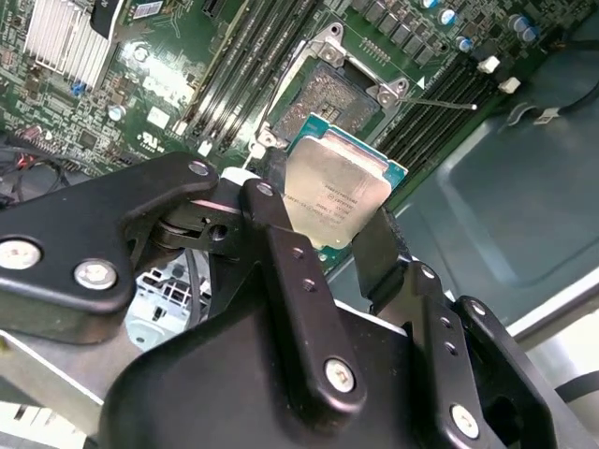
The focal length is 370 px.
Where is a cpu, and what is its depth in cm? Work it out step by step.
Position in the image: (339, 187)
Opposite edges: (286, 162), (372, 215)
Size in pixels = sqrt((372 - 286)**2 + (215 - 162)**2) = 101 px
Physical size ~ 4.2 cm
Distance from the camera = focal length * physical size / size in pixels = 370 * 4.2 / 101 = 15.4 cm
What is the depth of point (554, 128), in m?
0.206
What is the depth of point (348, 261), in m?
0.320
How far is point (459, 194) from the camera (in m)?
0.248
